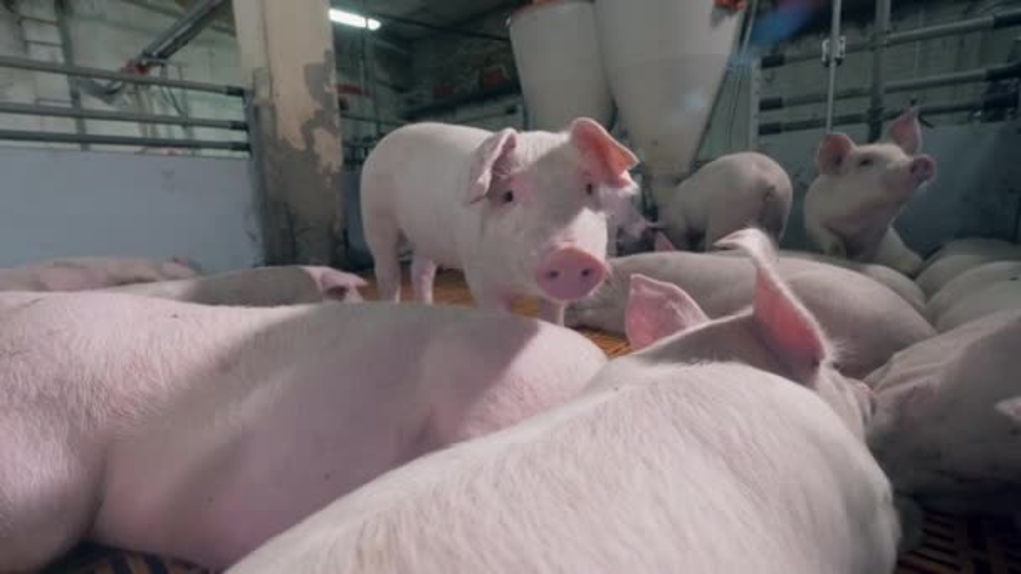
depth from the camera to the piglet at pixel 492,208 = 1.5 metres
